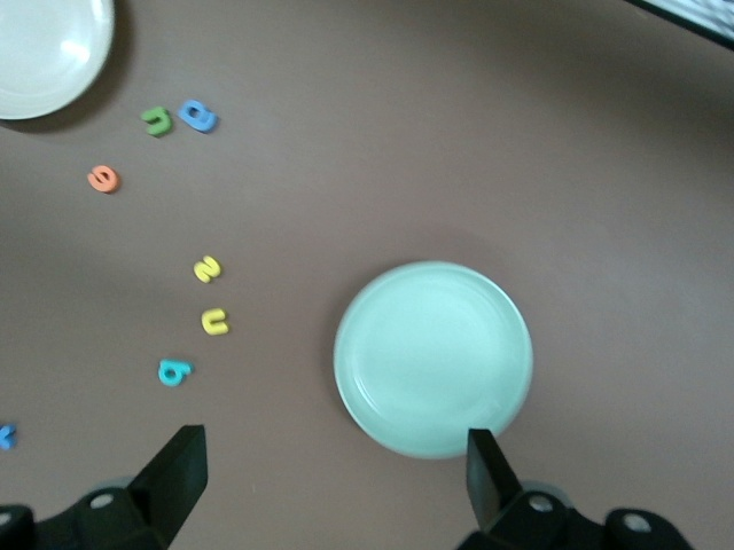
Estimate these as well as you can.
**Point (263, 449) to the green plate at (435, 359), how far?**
0.210 metres

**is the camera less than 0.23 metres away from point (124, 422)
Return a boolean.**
False

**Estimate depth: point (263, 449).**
0.477 metres

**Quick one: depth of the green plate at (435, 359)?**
0.466 metres

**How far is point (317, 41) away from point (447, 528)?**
0.535 metres

